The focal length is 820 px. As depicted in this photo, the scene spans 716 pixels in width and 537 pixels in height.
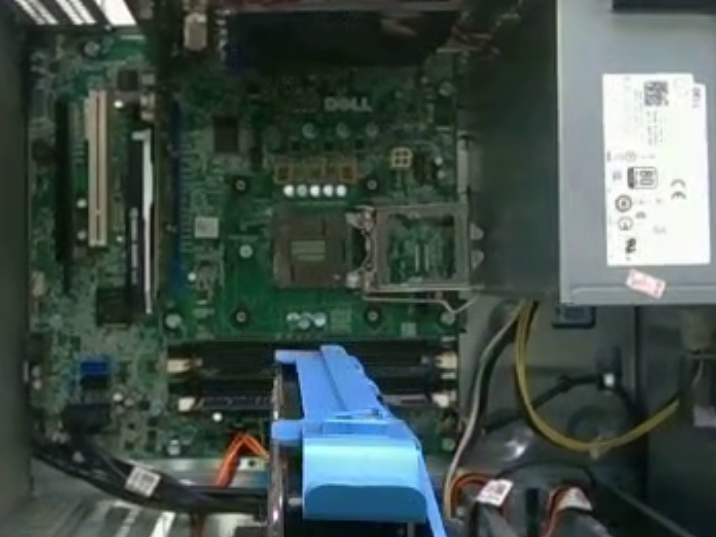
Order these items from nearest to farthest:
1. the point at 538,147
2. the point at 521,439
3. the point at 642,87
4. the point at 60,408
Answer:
the point at 642,87 → the point at 538,147 → the point at 60,408 → the point at 521,439

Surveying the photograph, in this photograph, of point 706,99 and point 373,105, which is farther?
point 373,105

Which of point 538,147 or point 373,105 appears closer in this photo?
point 538,147

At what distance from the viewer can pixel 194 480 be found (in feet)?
1.44

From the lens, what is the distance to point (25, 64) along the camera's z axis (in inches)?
17.61

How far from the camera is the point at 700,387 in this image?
0.35m

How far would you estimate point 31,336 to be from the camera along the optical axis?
446 millimetres

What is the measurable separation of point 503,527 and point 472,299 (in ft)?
0.42

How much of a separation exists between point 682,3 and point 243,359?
0.28 m

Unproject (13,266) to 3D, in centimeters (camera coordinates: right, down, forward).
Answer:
(-18.3, -0.1, 42.0)

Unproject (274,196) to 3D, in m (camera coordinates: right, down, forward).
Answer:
(-0.049, -0.042, 0.469)

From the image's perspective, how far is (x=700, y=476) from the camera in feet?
1.33

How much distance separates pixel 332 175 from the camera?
472 mm

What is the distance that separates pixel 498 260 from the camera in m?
0.42

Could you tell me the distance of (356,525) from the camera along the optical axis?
0.12 m

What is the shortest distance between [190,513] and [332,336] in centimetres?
12.5

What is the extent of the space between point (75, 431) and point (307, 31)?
23.7cm

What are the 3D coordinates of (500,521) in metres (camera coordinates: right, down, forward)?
(0.067, 0.121, 0.397)

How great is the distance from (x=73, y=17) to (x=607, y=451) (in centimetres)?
38.7

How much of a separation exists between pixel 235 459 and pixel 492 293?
0.531ft

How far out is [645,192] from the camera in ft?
1.12

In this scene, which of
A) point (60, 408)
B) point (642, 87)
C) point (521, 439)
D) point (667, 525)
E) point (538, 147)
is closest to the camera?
point (642, 87)

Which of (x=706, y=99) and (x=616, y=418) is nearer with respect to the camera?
(x=706, y=99)
